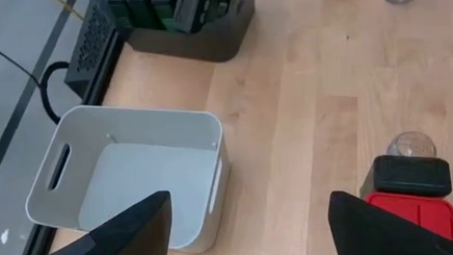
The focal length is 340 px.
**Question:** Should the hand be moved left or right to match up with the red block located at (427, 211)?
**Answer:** Hmm, right.

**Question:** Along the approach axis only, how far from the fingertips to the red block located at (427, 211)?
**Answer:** Approximately 13.2cm.

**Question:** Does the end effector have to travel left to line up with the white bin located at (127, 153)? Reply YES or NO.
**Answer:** YES

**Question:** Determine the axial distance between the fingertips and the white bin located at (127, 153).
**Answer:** 31.2cm forward.

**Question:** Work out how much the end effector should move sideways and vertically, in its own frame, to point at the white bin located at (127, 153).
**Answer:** You'd move 13.0cm left and 9.5cm down.

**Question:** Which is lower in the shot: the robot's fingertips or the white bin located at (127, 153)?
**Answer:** In the shot, the robot's fingertips appear lower than the white bin located at (127, 153).

